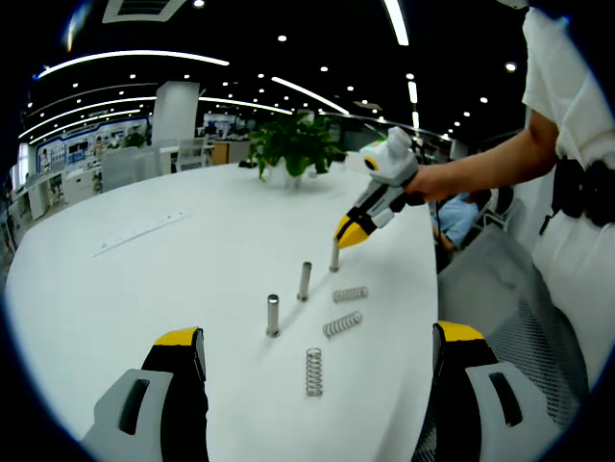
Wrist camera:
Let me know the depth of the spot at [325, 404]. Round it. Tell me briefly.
Along the camera's viewing axis, the spot at [325, 404] is 14 cm out.
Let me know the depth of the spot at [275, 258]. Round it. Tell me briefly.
Along the camera's viewing axis, the spot at [275, 258] is 36 cm out.
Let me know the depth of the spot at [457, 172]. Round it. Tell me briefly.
Along the camera's viewing axis, the spot at [457, 172] is 26 cm out.
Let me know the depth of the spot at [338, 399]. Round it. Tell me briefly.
Along the camera's viewing axis, the spot at [338, 399] is 15 cm out.
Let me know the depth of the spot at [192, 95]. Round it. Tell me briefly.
Along the camera's viewing axis, the spot at [192, 95] is 392 cm out.
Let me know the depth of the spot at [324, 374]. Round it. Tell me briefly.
Along the camera's viewing axis, the spot at [324, 374] is 18 cm out.
